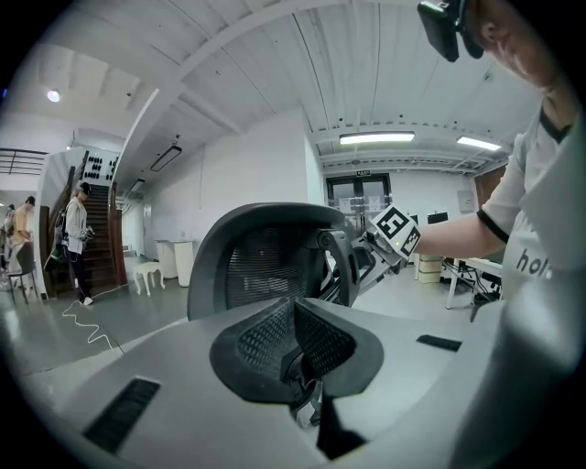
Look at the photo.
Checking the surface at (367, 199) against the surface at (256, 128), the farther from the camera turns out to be the surface at (367, 199).
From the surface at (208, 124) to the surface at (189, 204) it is 1.5 m.
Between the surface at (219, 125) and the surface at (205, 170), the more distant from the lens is the surface at (205, 170).
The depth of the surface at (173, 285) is 1.8 m.
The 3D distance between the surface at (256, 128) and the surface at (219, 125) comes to 0.7 m.
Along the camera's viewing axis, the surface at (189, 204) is 2.3 m out.
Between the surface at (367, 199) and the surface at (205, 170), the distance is 4.2 m.
